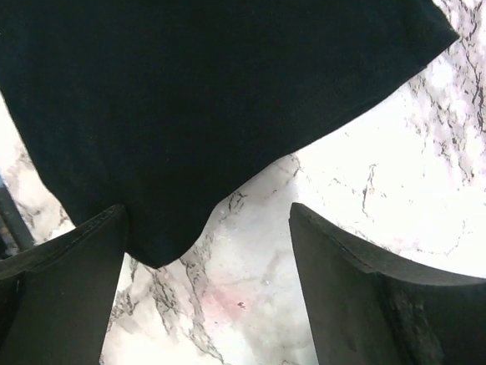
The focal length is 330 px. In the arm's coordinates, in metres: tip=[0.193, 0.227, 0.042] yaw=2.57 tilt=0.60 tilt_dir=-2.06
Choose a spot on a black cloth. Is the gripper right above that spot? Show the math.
Black cloth: pixel (154, 83)
Where the gripper would land: (211, 193)
Offset right in the picture ≈ -0.025 m
Offset up in the picture ≈ 0.057 m
Picture right, in the arm's axes = (cos(yaw), sin(yaw)) = (cos(2.57), sin(2.57)) = (-0.841, 0.541)
Picture up, in the arm's axes = (-sin(yaw), cos(yaw)) = (-0.541, -0.841)
Move = offset right * picture right + offset up * picture up = -0.025 * (-0.841, 0.541) + 0.057 * (-0.541, -0.841) = (-0.010, -0.061) m
Target = tip + move = (0.193, 0.227) + (-0.010, -0.061) = (0.183, 0.166) m
Length of the move = sqrt((-0.010)^2 + (-0.061)^2) = 0.062 m
Lined up (within 0.02 m)? 0.062 >= 0.02, so no
